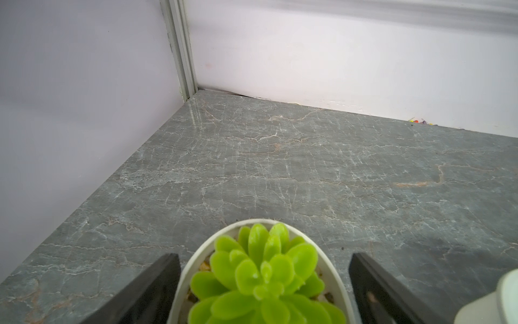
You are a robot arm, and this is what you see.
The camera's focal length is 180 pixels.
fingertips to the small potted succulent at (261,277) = 0.023 m
